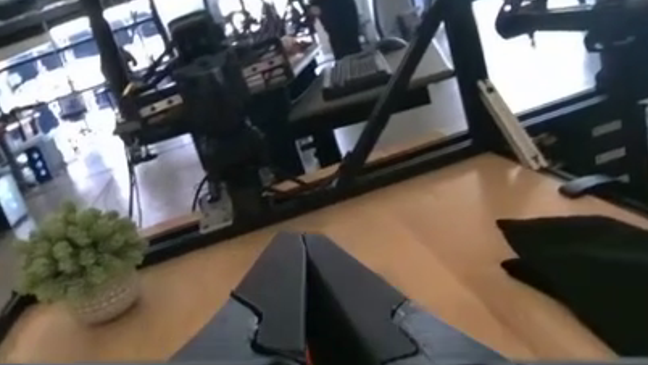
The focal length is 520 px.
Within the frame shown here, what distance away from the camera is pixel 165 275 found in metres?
0.69

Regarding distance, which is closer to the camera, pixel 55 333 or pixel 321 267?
pixel 321 267

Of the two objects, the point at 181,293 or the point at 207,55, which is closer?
the point at 207,55

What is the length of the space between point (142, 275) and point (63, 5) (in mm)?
4620

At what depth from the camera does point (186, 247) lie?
74.7 centimetres

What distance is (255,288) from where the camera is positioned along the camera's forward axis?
78 millimetres

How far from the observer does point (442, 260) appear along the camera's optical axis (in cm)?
55.0

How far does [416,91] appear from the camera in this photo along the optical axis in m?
1.10

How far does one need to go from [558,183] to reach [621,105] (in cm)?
27.1

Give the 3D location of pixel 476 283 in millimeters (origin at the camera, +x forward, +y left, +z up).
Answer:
(500, -137, -92)

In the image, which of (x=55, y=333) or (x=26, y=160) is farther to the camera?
(x=26, y=160)

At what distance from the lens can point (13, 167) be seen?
13.920 ft

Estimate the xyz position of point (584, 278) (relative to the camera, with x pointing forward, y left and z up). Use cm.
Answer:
(43.6, -20.1, -7.5)

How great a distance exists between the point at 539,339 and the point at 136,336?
400mm

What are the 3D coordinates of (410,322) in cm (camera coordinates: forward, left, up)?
(7.0, -1.1, -1.8)

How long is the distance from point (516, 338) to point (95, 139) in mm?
4714

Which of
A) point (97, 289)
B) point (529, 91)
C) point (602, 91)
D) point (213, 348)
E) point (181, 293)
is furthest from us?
point (529, 91)

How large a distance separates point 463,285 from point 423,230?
0.431ft

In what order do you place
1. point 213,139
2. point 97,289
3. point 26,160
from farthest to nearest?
point 26,160 > point 213,139 > point 97,289

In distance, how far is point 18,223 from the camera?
4158 mm

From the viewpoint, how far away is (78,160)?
4.52 meters

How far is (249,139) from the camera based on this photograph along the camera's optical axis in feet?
2.35

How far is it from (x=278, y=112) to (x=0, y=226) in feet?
13.32
